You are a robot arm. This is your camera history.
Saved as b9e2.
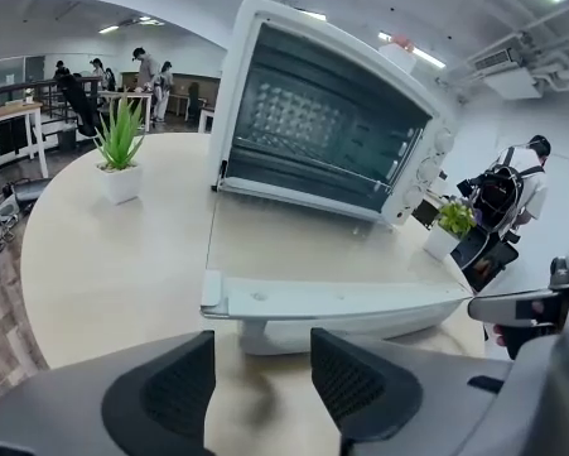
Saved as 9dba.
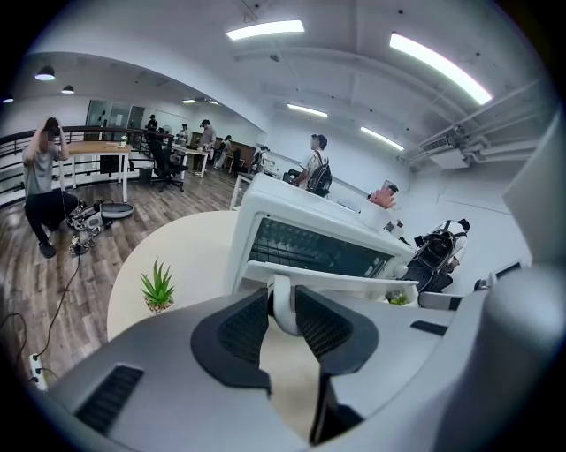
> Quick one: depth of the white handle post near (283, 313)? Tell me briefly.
Approximately 100 mm.
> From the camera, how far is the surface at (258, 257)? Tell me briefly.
The surface at (258, 257) sits about 413 mm away.
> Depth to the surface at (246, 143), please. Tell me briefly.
Looks like 4497 mm.
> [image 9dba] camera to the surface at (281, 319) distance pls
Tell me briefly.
I'd estimate 99 mm.
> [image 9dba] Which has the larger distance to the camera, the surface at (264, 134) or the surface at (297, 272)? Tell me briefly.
The surface at (264, 134) is further away.
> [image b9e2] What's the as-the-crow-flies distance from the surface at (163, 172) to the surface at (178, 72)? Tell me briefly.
Roughly 5415 mm in a straight line.
